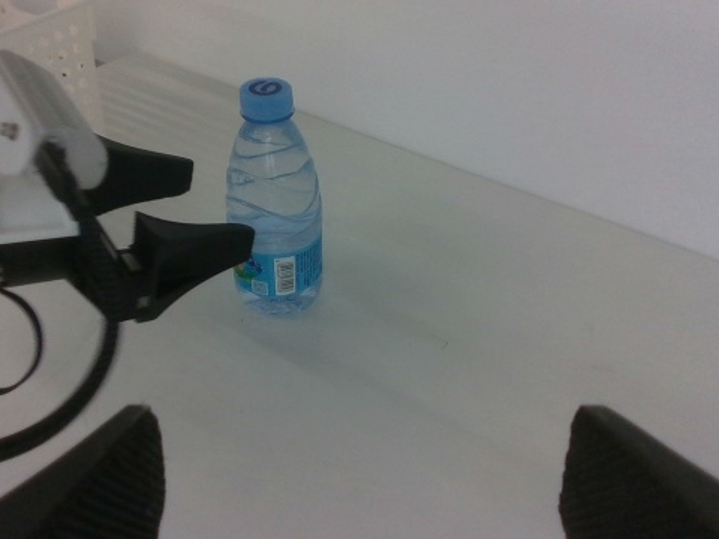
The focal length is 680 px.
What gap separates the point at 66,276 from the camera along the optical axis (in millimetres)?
319

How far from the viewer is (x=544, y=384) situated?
18.04 inches

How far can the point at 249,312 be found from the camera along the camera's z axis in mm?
504

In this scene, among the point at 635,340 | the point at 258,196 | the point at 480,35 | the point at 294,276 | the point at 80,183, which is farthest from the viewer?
the point at 480,35

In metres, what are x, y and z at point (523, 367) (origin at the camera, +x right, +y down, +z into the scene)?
(0.112, 0.067, 0.470)

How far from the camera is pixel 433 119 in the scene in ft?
2.099

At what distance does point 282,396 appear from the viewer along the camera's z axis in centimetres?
44.3

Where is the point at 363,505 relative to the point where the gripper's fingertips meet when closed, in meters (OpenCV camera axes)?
(0.001, 0.101, 0.265)

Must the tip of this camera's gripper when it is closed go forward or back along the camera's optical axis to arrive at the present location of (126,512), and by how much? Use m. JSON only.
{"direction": "back", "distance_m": 0.021}

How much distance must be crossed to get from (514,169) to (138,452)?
56.1 cm

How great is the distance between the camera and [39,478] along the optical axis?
3.43 inches

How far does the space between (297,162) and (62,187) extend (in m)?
0.154

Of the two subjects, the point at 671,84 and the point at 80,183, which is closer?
the point at 80,183

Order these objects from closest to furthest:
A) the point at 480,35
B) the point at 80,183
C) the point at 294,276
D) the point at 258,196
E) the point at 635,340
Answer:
the point at 80,183 < the point at 258,196 < the point at 294,276 < the point at 635,340 < the point at 480,35

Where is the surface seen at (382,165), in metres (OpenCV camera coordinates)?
(0.023, -0.103, 0.673)

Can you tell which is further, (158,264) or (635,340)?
(635,340)

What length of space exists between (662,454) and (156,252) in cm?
26.7

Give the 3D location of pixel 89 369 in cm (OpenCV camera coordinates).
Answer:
(-17.4, 6.4, 43.1)

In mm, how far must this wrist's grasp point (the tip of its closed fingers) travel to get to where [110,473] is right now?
45

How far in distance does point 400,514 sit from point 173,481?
0.133 m

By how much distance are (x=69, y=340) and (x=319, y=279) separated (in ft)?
0.591

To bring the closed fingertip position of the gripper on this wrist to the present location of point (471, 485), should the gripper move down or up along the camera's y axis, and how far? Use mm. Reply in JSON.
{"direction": "down", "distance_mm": 94}

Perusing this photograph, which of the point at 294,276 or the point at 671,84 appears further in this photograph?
the point at 671,84

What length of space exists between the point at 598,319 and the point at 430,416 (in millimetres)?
161

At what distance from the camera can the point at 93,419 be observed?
422 millimetres

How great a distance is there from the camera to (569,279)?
54.3 cm

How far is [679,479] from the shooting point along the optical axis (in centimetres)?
9.0
